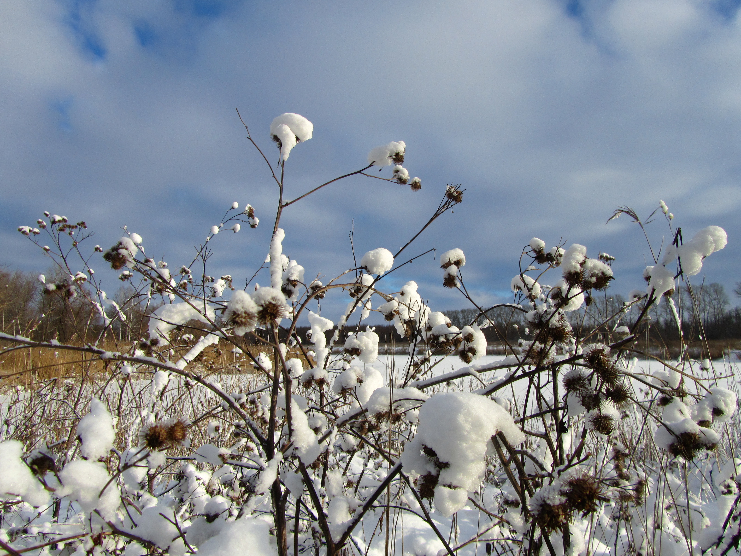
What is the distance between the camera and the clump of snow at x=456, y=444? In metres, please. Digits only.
0.383
